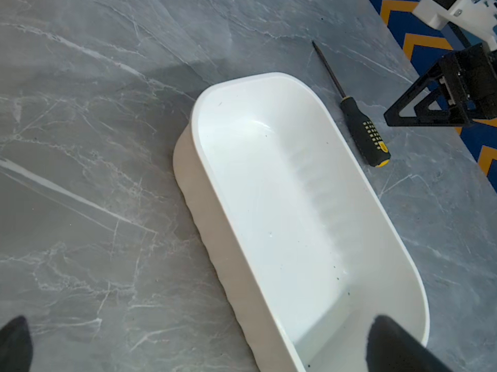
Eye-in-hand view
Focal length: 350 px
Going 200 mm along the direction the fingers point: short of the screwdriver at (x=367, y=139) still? Yes
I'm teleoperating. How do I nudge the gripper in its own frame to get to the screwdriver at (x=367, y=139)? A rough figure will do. Shift 21 cm right, 11 cm down and 34 cm forward.
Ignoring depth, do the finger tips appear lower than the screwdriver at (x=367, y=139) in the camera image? Yes.
